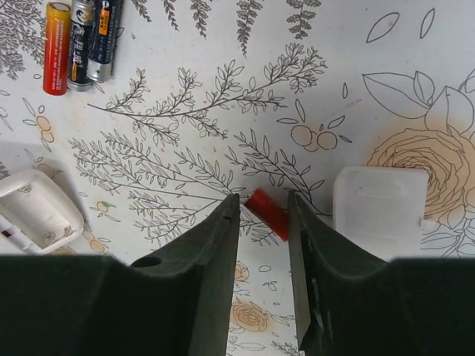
**Question:** How big is the red-orange battery at (x=58, y=11) along its longest side? Report lengths in cm.
**Answer:** close to 4.2 centimetres

**Question:** How far does the camera sit from the red-orange battery at (x=58, y=11)? Report lengths in cm.
**Answer:** It's about 13.6 centimetres away.

